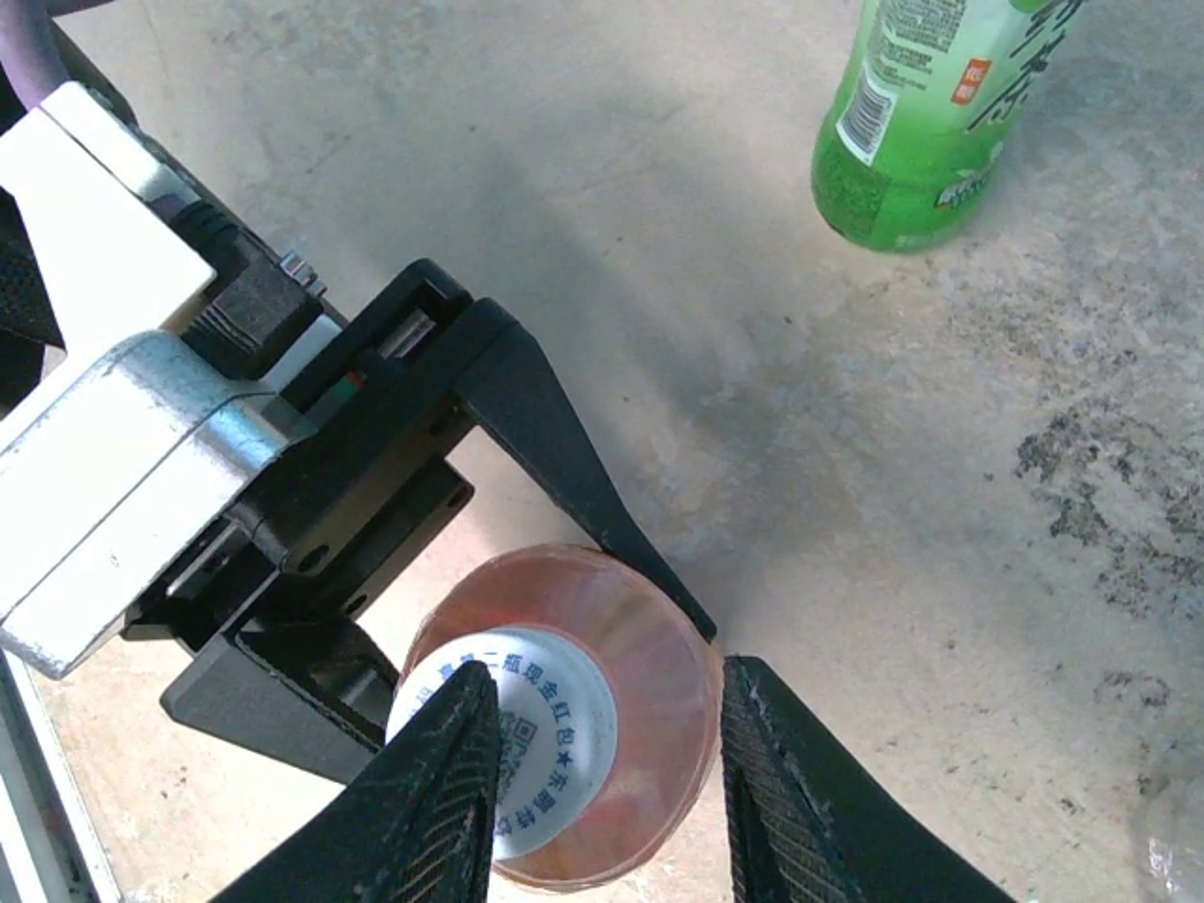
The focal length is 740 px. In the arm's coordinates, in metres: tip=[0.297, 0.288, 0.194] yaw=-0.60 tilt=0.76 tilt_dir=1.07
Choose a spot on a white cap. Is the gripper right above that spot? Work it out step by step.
White cap: pixel (554, 695)
Going straight down, the gripper lands at: (620, 694)
Gap right in the image ≈ -0.009 m
Gap up in the image ≈ 0.000 m
Image right, in the arm's axes = (cos(yaw), sin(yaw)) = (cos(-0.60), sin(-0.60)) = (0.825, -0.565)
Image up, in the arm's axes = (-sin(yaw), cos(yaw)) = (0.565, 0.825)
Move = gap right × image right + gap up × image up = -0.009 × (0.825, -0.565) + 0.000 × (0.565, 0.825) = (-0.007, 0.005) m
New position = tip + move = (0.297, 0.288) + (-0.007, 0.005) = (0.290, 0.293) m
Distance to move = √((-0.007)² + 0.005²) = 0.009 m
Lined up (within 0.02 m)? 0.009 < 0.02, so yes
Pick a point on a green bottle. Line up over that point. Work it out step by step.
Green bottle: pixel (943, 74)
Going straight down, the gripper lands at: (620, 694)
Gap right in the image ≈ 0.090 m
Gap up in the image ≈ 0.168 m
Image right, in the arm's axes = (cos(yaw), sin(yaw)) = (cos(-0.60), sin(-0.60)) = (0.825, -0.565)
Image up, in the arm's axes = (-sin(yaw), cos(yaw)) = (0.565, 0.825)
Move = gap right × image right + gap up × image up = 0.090 × (0.825, -0.565) + 0.168 × (0.565, 0.825) = (0.169, 0.088) m
New position = tip + move = (0.297, 0.288) + (0.169, 0.088) = (0.466, 0.376) m
Distance to move = √(0.169² + 0.088²) = 0.191 m
Lined up before the move (within 0.02 m)? 0.191 ≥ 0.02, so no
